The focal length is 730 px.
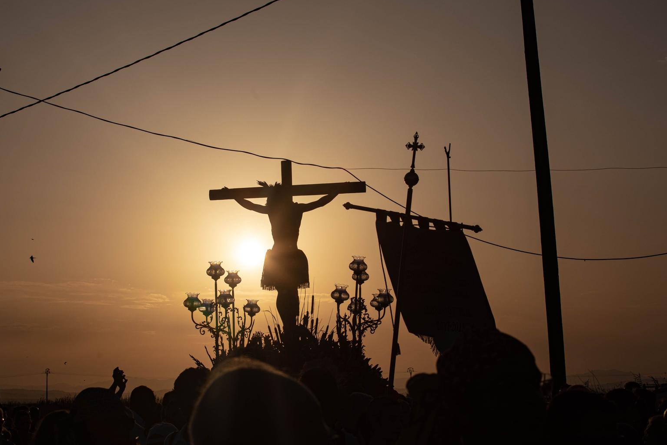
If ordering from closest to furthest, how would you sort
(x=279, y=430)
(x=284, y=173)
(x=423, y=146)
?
(x=279, y=430) → (x=284, y=173) → (x=423, y=146)

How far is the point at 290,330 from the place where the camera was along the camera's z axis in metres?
10.7

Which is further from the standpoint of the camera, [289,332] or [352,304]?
[352,304]

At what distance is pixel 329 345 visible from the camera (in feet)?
35.5

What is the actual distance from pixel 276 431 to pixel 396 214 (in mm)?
11438

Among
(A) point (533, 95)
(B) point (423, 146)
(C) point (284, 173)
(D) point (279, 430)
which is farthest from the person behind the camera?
(B) point (423, 146)

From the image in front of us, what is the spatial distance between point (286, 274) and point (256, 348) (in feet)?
5.28

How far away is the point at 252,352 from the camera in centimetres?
969

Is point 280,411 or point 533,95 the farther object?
point 533,95

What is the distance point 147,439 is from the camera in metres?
6.43

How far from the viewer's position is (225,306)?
1761 cm

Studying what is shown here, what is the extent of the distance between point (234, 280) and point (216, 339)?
2.57m

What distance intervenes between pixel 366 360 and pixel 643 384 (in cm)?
881

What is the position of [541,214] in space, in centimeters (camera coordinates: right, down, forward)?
(260, -10, 933)

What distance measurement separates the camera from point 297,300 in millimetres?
11482

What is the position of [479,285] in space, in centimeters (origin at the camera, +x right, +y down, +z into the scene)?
(259, 112, 1318)

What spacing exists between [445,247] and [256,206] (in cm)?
349

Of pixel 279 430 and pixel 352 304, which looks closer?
pixel 279 430

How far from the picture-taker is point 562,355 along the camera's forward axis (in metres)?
9.14

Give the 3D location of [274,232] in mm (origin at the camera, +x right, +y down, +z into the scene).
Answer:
(-975, 169, 12014)

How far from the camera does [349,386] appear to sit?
10154 millimetres

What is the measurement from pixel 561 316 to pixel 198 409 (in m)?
7.99

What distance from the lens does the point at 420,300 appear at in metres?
12.7
